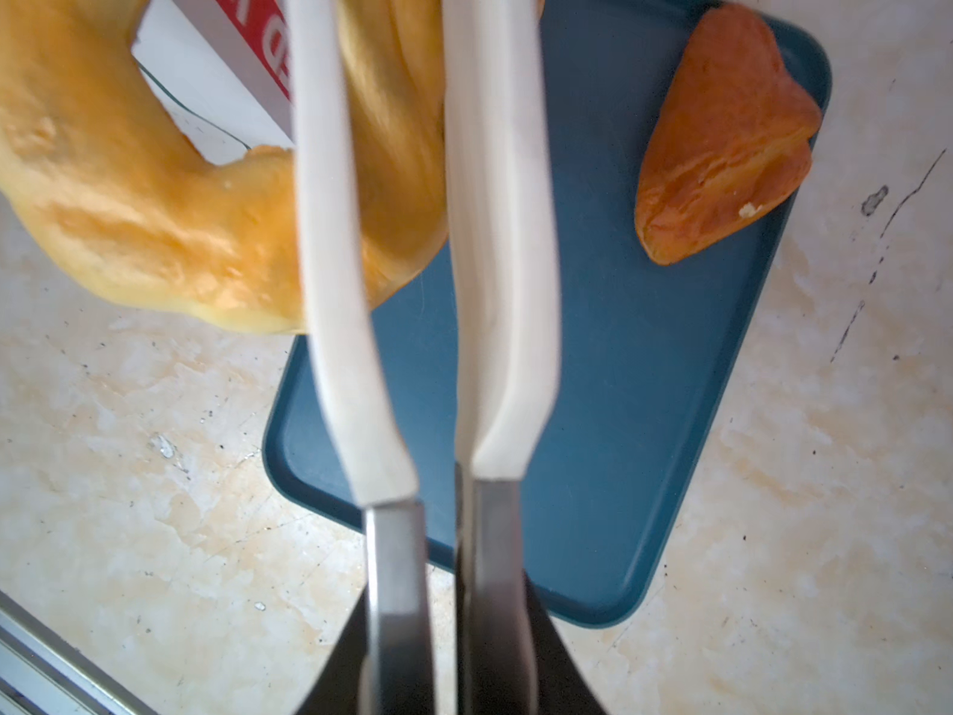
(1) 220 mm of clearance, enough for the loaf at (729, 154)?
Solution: Yes
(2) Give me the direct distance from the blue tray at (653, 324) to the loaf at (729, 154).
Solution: Approx. 0.097 m
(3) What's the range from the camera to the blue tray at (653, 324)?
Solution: Approx. 0.265 m
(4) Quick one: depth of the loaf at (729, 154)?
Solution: Approx. 0.222 m
